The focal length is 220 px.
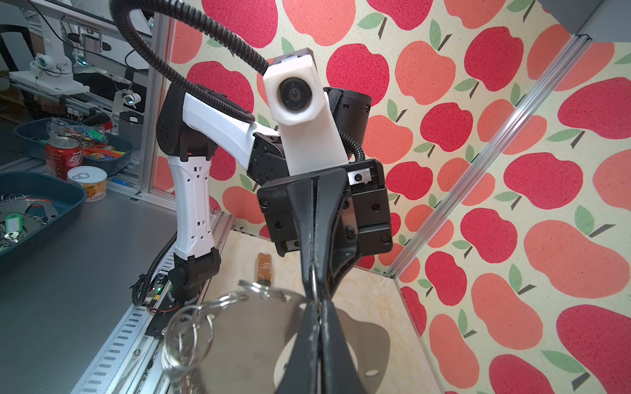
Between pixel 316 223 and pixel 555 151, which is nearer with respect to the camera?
pixel 316 223

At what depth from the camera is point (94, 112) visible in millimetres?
919

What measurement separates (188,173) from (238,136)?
172 mm

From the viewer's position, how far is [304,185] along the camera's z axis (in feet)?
0.523

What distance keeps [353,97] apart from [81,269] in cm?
66.4

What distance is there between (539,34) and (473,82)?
19.7cm

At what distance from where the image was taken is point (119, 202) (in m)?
0.656

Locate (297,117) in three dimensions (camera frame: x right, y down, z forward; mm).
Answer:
(-14, -43, 143)

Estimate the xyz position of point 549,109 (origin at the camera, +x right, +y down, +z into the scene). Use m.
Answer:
(0.700, -0.224, 0.668)

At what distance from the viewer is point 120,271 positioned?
0.514 metres

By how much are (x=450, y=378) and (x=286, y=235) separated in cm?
81.8

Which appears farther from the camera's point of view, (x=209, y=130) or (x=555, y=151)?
(x=555, y=151)

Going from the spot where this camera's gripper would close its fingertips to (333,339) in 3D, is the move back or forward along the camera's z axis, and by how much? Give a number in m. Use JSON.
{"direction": "back", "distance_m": 0.021}

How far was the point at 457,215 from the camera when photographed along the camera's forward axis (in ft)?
2.730

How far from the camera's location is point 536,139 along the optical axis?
67.7cm

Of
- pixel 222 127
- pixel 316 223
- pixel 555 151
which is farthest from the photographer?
pixel 555 151

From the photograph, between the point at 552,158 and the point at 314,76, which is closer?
the point at 314,76

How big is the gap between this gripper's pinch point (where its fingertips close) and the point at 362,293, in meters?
0.803

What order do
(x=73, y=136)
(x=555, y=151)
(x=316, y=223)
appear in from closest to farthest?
(x=316, y=223) < (x=555, y=151) < (x=73, y=136)

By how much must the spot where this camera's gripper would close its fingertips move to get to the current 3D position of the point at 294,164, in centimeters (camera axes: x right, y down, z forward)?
(-1.9, -6.9, 8.7)

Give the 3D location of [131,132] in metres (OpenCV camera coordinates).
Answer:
(-0.704, -0.196, 0.830)

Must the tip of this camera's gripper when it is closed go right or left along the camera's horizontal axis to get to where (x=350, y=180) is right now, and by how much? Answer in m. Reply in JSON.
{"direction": "right", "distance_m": 0.027}

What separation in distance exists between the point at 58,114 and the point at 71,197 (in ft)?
2.003

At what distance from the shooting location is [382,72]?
64.2 cm

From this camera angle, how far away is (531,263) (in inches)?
23.29

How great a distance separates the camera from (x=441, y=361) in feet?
2.322

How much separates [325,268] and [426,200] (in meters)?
0.868
